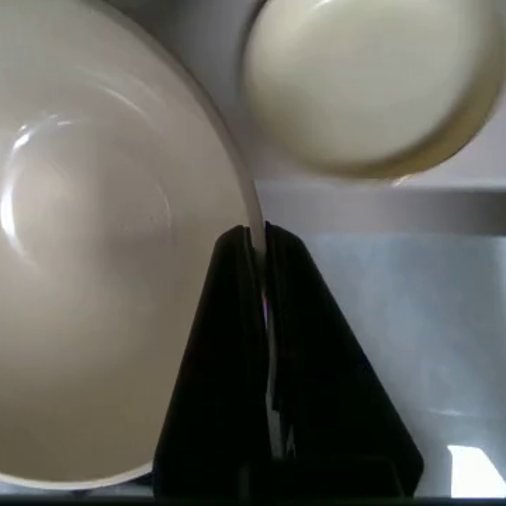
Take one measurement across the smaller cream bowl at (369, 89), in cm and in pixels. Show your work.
True span ≈ 15.5 cm
Edge pixels: (243, 89), (501, 89)
Span in pixels = 501 − 243 = 258 px
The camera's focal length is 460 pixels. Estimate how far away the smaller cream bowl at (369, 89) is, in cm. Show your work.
Distance from the camera = focal length × true span / span in pixels = 460 × 15.5 / 258 = 27.6 cm
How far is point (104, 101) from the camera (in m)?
0.160
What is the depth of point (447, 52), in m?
0.281
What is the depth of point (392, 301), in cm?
65.5
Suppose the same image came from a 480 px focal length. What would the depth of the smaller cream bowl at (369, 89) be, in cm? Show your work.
Distance from the camera = focal length × true span / span in pixels = 480 × 15.5 / 258 = 28.8 cm
